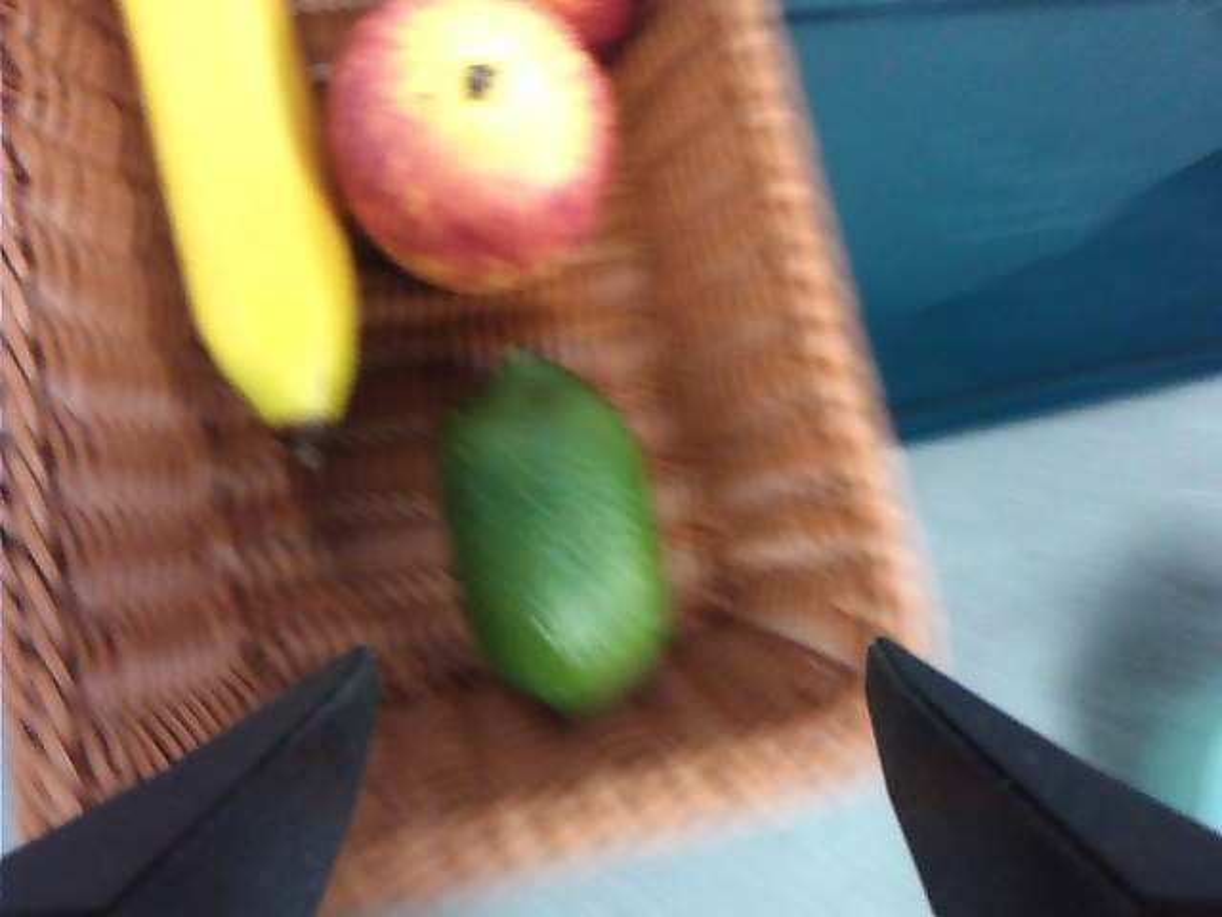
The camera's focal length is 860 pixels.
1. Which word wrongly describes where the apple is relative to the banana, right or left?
left
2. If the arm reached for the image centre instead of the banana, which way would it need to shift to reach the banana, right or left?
left
